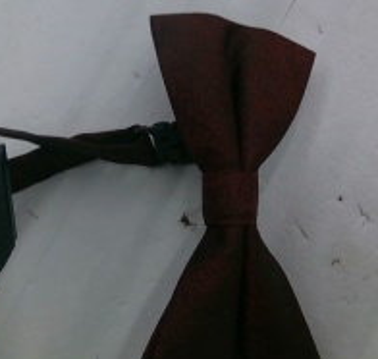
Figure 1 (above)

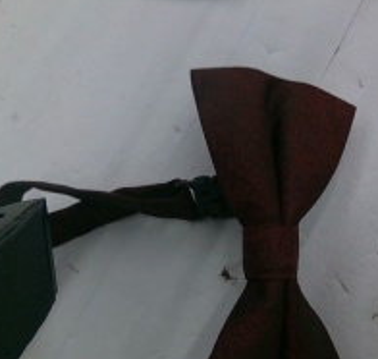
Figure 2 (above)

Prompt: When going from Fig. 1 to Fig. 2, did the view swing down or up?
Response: up

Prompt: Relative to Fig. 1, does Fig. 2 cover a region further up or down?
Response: up

